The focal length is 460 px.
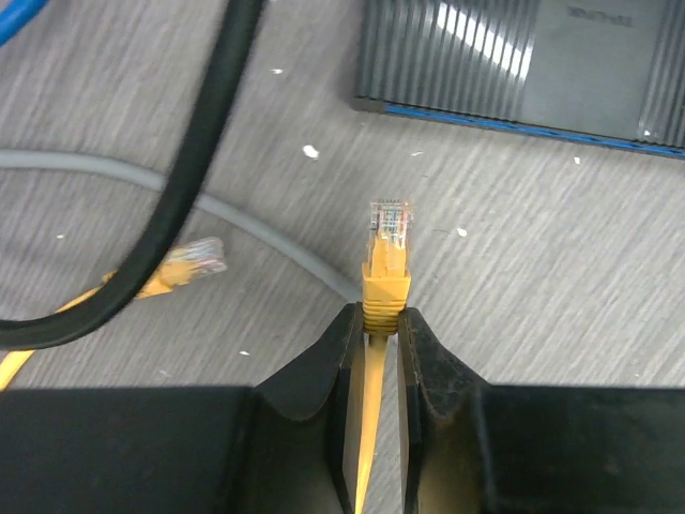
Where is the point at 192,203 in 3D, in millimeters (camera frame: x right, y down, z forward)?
(-27, -10, 86)

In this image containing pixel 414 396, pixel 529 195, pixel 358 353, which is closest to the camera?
pixel 414 396

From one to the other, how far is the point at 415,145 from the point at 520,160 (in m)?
0.039

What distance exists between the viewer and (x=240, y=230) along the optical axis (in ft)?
0.571

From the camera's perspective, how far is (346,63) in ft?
0.527

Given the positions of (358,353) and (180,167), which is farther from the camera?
(358,353)

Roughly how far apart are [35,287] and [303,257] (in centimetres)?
10.0

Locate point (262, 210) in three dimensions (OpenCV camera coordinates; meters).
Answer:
(-0.029, -0.017, 0.172)

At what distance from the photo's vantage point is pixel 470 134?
16.3 centimetres

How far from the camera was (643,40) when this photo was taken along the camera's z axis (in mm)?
130

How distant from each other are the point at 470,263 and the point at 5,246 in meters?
0.171

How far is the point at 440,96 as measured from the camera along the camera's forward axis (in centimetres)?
13.6

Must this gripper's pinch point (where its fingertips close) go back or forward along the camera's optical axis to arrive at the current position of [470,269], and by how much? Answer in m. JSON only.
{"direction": "forward", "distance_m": 0.023}

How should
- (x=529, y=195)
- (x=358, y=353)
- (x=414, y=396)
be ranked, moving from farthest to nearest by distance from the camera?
(x=529, y=195), (x=358, y=353), (x=414, y=396)

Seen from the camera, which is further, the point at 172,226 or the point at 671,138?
the point at 671,138

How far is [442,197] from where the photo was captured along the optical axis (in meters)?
0.168

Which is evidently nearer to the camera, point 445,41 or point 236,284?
point 445,41

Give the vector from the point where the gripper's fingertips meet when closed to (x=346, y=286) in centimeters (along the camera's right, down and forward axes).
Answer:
(-0.9, -0.8, 2.5)

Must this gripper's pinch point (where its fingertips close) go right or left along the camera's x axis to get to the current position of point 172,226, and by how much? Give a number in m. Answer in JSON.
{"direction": "left", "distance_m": 0.042}

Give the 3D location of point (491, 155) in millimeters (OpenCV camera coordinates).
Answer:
(54, -37, 164)

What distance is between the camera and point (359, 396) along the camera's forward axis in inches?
4.93

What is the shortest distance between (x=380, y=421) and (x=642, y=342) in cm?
11.0

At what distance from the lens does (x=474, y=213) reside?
16.8 centimetres

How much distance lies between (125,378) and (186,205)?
12.9 cm

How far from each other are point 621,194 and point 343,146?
0.105m

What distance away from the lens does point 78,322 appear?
99mm

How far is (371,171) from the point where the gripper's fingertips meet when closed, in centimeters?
5.3
